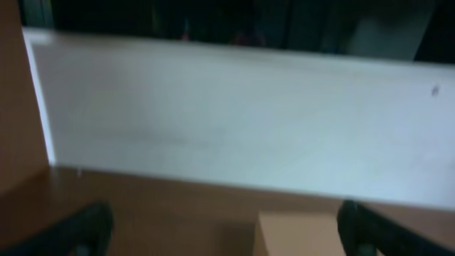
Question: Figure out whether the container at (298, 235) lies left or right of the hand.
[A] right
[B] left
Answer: A

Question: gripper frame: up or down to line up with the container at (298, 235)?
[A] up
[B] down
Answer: B

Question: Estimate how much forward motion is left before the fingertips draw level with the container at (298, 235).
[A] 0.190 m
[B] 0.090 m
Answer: A

